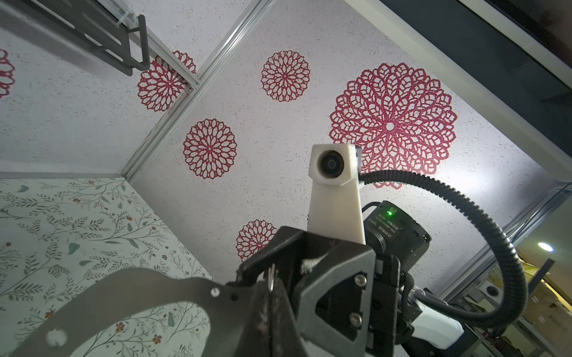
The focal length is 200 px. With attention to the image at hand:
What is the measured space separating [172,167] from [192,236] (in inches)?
10.10

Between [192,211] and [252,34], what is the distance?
643 millimetres

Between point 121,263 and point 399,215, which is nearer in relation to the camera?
point 399,215

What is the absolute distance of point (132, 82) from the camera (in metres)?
0.557

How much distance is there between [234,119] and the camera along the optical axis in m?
0.728

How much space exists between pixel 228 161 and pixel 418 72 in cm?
68.1

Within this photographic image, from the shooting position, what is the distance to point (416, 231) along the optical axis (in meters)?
0.198

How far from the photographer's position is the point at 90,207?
522mm

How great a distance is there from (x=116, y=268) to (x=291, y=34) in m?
0.821

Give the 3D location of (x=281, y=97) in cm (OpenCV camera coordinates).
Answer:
(4.3, -26.0, 70.2)

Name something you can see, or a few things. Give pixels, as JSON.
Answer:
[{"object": "small silver ring", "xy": [271, 278]}, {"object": "band", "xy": [124, 289]}]

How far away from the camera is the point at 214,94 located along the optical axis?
741 millimetres

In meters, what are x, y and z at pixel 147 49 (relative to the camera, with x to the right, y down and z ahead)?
(-0.255, -0.252, 0.424)

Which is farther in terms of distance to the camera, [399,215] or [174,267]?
[174,267]

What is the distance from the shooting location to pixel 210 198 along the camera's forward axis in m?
0.742

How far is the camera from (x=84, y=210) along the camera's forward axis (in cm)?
50.3

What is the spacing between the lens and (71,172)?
578mm

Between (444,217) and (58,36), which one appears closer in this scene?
(58,36)
